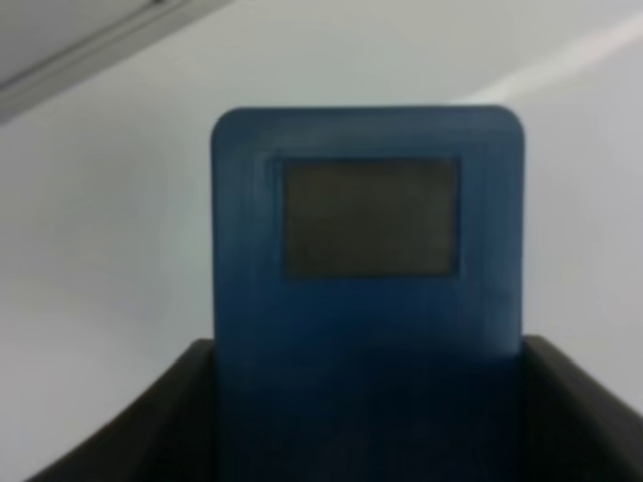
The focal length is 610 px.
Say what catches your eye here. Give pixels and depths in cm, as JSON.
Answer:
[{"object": "eraser", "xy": [366, 251], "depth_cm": 10.2}]

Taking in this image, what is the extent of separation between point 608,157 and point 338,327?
9.35 inches

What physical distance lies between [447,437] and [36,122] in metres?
0.291

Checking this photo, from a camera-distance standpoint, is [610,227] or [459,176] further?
[610,227]

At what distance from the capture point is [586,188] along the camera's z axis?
0.293 m

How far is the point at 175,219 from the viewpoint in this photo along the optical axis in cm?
30.8

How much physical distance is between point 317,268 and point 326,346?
1.3cm

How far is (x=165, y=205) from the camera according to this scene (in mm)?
309

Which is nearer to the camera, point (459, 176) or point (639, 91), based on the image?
point (459, 176)

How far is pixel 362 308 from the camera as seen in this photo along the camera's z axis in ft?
0.337

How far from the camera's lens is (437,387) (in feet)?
0.339

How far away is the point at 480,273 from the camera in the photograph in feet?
0.336

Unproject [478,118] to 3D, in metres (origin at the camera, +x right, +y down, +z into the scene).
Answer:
(0.026, -0.019, 0.101)

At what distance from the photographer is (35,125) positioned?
32.1 centimetres

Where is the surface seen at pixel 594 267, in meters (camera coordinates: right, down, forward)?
(0.129, 0.014, 0.292)

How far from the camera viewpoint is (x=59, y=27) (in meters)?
0.302

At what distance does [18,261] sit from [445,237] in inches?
11.05
